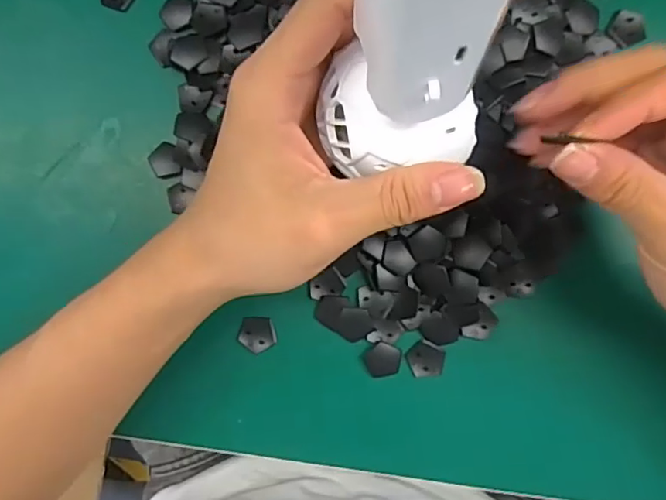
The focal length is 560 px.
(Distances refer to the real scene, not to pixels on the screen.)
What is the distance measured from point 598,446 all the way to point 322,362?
146mm

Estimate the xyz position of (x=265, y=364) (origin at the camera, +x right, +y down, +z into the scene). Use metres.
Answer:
(-0.036, 0.059, 0.292)

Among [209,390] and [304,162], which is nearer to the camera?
[304,162]

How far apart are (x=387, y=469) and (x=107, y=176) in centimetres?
21.1

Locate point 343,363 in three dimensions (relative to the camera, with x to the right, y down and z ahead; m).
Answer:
(0.005, 0.059, 0.296)

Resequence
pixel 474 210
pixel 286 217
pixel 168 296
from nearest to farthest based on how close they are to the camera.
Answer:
pixel 286 217 → pixel 168 296 → pixel 474 210

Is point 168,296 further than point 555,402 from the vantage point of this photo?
No

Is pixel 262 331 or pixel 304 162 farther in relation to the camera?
pixel 262 331

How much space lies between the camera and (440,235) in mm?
285

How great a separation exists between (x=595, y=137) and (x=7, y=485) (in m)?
0.276

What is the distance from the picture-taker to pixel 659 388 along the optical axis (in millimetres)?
289

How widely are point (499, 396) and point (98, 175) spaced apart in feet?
0.793

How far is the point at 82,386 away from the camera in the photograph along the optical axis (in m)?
0.236

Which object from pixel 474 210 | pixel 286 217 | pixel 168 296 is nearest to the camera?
pixel 286 217

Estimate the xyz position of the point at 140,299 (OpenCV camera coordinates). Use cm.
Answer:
(-7.7, 2.0, 21.8)

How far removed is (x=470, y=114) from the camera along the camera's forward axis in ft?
0.655

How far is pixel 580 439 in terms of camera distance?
29.8 cm

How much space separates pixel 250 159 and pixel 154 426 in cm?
16.0

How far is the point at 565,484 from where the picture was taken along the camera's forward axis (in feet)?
0.975

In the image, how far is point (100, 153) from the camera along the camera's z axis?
28.4 centimetres

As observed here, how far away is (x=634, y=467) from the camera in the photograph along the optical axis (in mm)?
292

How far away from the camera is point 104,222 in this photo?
28.6cm

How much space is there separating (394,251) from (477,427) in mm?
105
